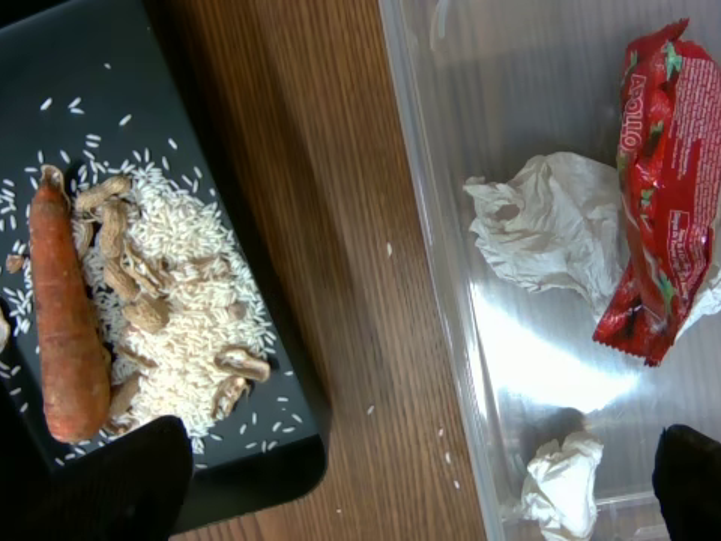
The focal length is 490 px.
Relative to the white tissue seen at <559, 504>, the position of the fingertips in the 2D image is higher.
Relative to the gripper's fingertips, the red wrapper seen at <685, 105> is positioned 10.4 cm right, 4.6 cm up and 13.2 cm forward.
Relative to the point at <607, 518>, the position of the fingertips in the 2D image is higher.
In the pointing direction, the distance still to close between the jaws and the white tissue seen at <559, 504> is 9.4 cm.
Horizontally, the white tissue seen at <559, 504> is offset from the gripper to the right.
